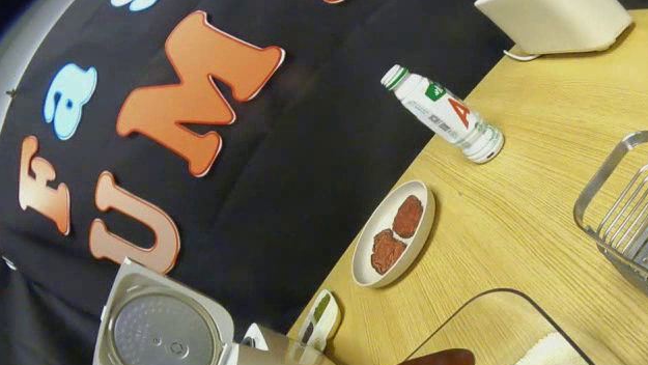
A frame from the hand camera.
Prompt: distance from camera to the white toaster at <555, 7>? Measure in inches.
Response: Around 11.6 in.

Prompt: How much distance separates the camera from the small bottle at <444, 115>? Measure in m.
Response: Maybe 0.394 m.

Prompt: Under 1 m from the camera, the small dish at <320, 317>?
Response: yep

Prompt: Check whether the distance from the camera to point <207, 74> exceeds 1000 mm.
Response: nope

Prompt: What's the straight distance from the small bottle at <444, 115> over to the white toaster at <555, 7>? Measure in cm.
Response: Approximately 23.5 cm.

